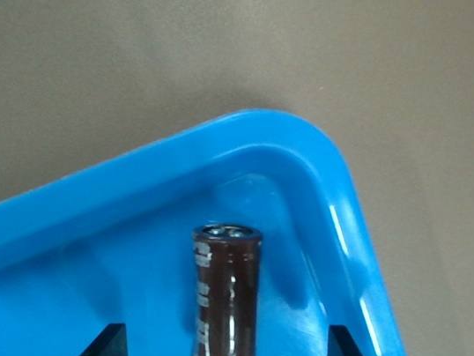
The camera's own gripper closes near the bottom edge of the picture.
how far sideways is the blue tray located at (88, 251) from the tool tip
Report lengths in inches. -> 2.4 in left
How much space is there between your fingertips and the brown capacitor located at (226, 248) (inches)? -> Approximately 2.3 in
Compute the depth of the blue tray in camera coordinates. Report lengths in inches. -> Approximately 6.0 in
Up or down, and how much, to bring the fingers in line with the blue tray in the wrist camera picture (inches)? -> 1.8 in up
